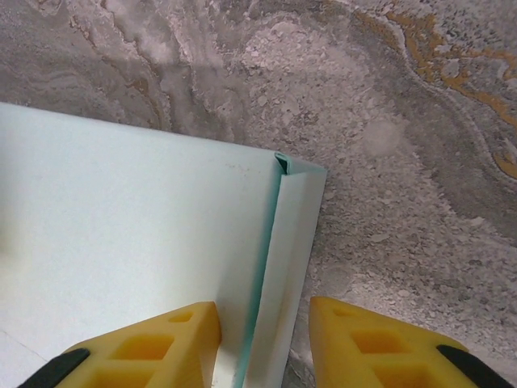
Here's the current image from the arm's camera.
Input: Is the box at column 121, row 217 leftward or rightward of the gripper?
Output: left
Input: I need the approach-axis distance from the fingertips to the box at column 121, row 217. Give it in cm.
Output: 2.6 cm
